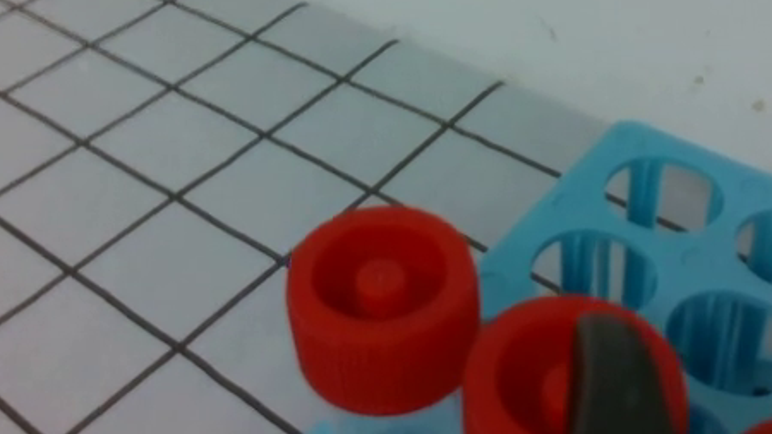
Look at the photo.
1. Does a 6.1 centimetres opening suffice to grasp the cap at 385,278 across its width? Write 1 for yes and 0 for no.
1
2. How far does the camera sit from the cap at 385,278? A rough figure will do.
About 16 centimetres.
